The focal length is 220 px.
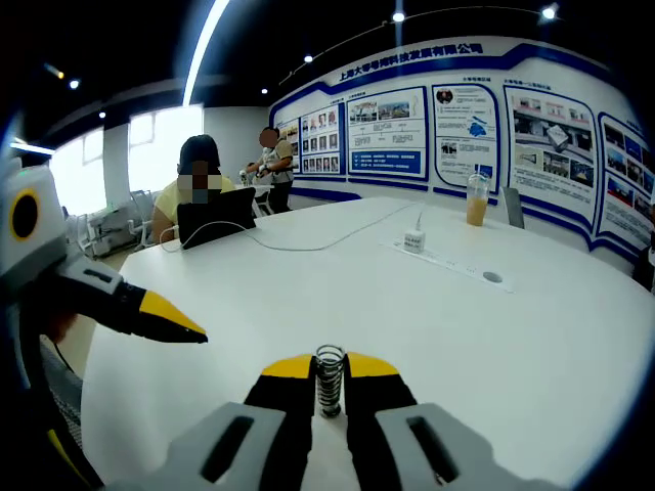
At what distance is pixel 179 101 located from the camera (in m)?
2.707

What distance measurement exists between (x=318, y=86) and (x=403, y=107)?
1660mm

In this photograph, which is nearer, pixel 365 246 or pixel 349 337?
pixel 349 337

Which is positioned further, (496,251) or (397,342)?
(496,251)

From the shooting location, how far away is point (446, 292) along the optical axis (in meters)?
0.274

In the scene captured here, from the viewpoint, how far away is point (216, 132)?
354.5 centimetres

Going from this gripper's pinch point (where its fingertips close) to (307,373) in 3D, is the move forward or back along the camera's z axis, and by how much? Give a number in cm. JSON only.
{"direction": "back", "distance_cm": 4.7}

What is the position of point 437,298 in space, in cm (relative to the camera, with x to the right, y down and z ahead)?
(14.3, 6.1, 26.2)

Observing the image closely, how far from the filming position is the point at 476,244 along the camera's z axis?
447mm

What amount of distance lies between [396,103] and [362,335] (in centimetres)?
253.5

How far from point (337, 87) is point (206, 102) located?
286.1 centimetres

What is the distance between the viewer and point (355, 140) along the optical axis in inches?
100.10

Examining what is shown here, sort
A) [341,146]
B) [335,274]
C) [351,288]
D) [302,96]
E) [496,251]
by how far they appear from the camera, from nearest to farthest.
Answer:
1. [351,288]
2. [335,274]
3. [496,251]
4. [341,146]
5. [302,96]

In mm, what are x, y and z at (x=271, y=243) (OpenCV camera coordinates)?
(-133, -20, 469)

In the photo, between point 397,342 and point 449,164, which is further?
point 449,164

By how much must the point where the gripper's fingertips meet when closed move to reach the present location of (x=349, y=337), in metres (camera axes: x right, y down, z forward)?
(0.015, 0.025, 0.083)

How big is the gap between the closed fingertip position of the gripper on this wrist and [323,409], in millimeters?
53

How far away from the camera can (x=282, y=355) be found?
0.185 m

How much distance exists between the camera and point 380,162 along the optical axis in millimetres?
2388

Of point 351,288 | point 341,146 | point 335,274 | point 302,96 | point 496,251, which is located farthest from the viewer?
point 302,96

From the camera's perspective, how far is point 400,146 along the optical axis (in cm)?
209.5

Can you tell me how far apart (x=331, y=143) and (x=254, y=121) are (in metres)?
2.417

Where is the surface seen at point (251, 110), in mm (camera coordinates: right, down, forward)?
(-1788, -3169, 3804)

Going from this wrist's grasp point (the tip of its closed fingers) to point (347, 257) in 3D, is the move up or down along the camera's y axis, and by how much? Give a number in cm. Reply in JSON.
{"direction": "up", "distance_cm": 5.4}

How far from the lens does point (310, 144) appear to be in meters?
3.255

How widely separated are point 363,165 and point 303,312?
105.33 inches

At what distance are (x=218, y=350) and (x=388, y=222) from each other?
0.560m
